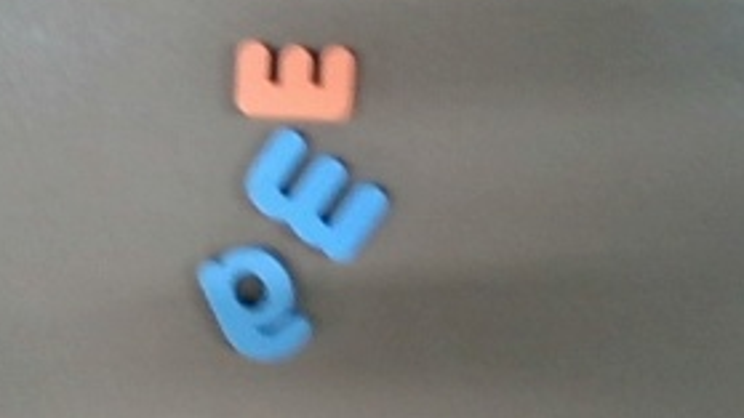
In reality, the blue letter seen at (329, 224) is 2.3 centimetres wide.
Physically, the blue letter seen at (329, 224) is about 3.9 centimetres in length.
